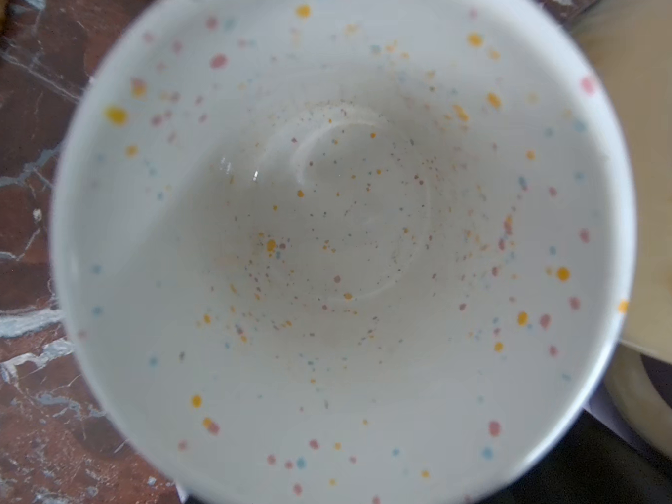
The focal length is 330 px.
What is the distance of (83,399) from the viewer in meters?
0.167

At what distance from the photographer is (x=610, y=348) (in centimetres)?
5.5

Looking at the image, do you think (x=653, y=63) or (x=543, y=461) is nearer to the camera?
(x=653, y=63)

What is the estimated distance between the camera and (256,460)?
0.065 meters

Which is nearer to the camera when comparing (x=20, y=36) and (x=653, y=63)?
(x=653, y=63)

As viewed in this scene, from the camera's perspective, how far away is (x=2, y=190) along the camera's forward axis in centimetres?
14.3

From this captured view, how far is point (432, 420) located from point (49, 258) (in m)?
0.168

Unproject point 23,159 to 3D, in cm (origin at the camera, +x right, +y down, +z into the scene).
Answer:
(-12.8, -3.6, 14.1)

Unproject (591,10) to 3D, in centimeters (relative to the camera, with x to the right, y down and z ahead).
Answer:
(6.6, -5.8, 8.0)

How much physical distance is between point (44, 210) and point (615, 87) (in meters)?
0.198

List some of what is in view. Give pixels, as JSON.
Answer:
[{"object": "white cup", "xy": [337, 228]}]

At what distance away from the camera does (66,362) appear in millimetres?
162

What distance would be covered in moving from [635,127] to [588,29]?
0.033 meters

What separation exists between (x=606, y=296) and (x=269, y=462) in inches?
2.61

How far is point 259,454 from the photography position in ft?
0.217

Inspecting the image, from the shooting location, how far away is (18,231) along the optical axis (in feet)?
0.484

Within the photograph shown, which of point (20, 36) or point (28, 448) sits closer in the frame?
point (20, 36)

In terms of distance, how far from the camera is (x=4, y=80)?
0.438ft
